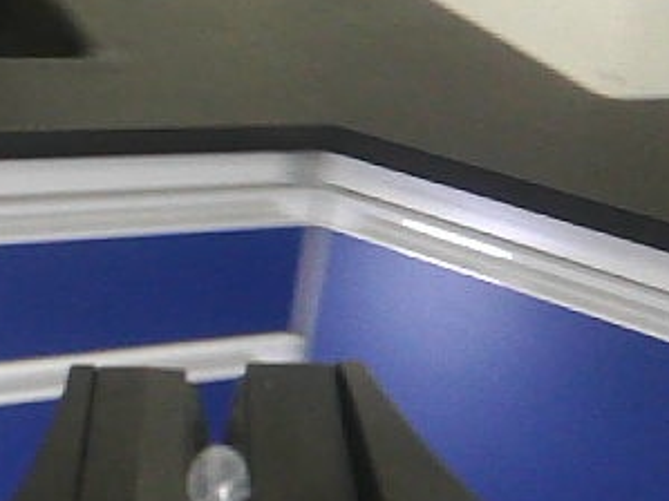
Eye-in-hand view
**Let me check the distance from the surface at 21,316 to the surface at 538,396. Measure in inches. Tell me briefly.**
The distance separating the surface at 21,316 and the surface at 538,396 is roughly 15.6 inches.

**Let me check the distance from the surface at 464,166 to the surface at 573,367. Measure in inches. Tell me briefly.**
The distance separating the surface at 464,166 and the surface at 573,367 is roughly 6.6 inches.

**Let me check the distance from the surface at 502,316 to the surface at 260,287. Measure in inches. Tell me briefly.**
The distance separating the surface at 502,316 and the surface at 260,287 is roughly 7.6 inches.

**the depth at the surface at 573,499? Measure in inches. Tell me briefly.**
From the lens, the surface at 573,499 is about 34.9 inches away.

